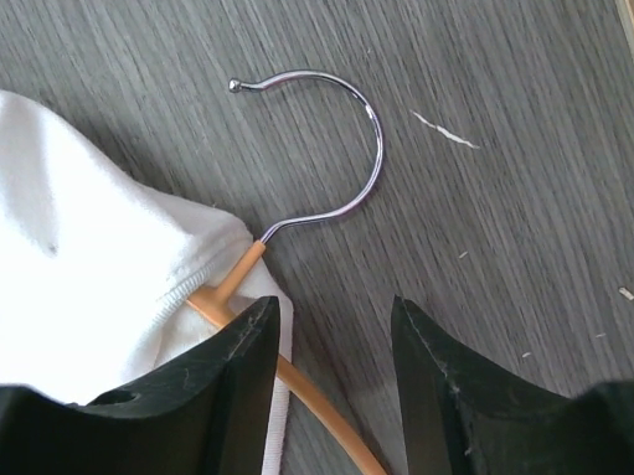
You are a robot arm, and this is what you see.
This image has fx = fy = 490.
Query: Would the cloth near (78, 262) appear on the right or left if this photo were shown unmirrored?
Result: left
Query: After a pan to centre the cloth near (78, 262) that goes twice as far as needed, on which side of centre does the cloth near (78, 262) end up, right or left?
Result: right
